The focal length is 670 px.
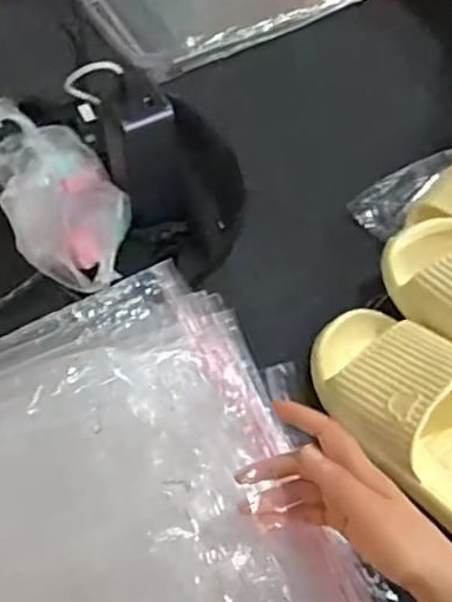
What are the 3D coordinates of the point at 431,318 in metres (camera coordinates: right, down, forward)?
(0.167, 0.018, 0.568)

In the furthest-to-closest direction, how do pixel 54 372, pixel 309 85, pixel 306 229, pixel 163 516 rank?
pixel 309 85, pixel 306 229, pixel 54 372, pixel 163 516

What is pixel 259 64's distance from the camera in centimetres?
80.1

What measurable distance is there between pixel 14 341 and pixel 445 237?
1.219ft

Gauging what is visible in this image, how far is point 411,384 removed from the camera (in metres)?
0.516

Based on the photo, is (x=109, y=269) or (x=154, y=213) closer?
(x=109, y=269)

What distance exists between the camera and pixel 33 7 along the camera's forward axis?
0.882 m

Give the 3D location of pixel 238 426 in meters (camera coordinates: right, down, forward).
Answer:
(0.010, 0.102, 0.530)

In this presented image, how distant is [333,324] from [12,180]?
1.046 ft

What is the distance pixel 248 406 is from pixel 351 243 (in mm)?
211

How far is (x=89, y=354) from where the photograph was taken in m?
0.540

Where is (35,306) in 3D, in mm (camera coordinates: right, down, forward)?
(-212, 9, 743)

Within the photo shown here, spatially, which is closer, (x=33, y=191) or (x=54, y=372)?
(x=54, y=372)

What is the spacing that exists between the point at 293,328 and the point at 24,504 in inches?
10.95

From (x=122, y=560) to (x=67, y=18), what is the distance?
0.669 m

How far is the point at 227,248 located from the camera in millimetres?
656

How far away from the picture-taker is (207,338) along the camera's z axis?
56.8 centimetres

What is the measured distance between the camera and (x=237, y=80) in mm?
786

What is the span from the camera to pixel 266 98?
77.7cm

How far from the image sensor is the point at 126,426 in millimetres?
516

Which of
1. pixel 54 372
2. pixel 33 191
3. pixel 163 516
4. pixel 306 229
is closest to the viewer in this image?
pixel 163 516

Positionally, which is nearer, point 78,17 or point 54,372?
point 54,372

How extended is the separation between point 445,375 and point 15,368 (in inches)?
13.16
